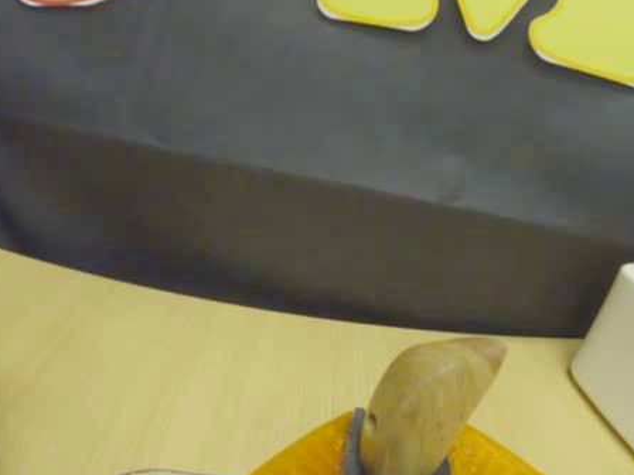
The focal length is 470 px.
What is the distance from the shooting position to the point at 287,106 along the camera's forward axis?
0.453m

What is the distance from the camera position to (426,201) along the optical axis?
0.459m

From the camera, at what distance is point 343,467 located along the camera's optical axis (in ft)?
0.331

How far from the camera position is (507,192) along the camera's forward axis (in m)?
0.438

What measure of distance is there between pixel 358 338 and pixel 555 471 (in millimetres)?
253

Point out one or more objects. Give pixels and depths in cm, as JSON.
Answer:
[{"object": "table", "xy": [129, 373], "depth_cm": 37.1}]

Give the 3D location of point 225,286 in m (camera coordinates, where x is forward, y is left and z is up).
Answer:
(0.565, 0.113, -0.066)

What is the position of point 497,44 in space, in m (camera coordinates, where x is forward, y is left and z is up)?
(0.389, -0.167, 0.214)

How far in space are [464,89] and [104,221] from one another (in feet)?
1.516

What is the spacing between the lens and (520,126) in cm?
41.1

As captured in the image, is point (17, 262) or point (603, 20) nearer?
point (603, 20)

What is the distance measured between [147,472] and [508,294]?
0.423 metres

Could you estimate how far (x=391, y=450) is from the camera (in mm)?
93

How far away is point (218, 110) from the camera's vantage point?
468 millimetres

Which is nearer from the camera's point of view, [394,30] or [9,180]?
[394,30]

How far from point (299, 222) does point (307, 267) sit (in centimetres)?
6.4

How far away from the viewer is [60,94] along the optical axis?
1.618ft

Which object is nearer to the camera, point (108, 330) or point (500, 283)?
point (108, 330)
